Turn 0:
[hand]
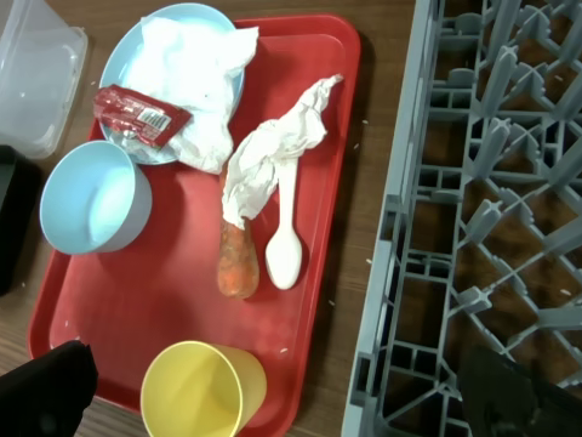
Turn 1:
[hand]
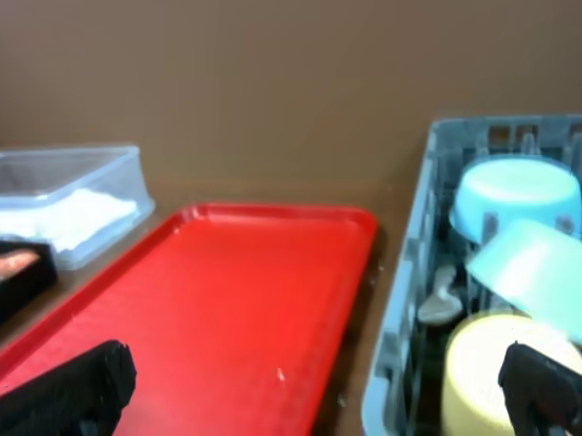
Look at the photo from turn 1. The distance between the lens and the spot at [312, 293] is 0.396 m.
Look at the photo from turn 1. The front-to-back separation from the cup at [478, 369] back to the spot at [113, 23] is 0.477 m.
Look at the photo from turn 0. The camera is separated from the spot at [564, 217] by 0.305 m.
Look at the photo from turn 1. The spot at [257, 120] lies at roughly 0.640 m from the camera.
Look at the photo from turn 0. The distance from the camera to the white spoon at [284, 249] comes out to 0.349 m.
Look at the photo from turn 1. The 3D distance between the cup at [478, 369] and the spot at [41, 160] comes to 0.731 m.
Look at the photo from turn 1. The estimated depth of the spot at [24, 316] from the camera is 0.442 m.
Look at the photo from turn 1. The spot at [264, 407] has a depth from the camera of 0.289 m.
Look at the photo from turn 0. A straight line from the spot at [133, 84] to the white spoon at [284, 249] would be 0.256 m long.
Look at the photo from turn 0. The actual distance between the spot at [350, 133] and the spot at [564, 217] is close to 0.183 m.
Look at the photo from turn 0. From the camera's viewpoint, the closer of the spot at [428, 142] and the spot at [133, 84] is the spot at [428, 142].
